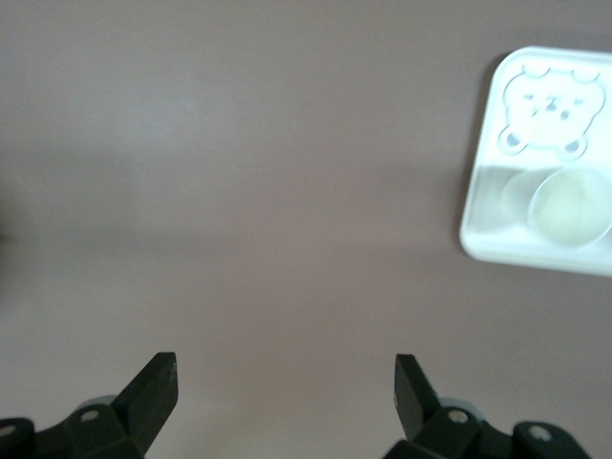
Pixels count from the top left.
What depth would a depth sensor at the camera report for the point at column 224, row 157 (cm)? 41.9cm.
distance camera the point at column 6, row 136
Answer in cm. 42.9cm.
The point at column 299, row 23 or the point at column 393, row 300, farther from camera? The point at column 393, row 300.
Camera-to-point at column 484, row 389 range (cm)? 46.5cm.
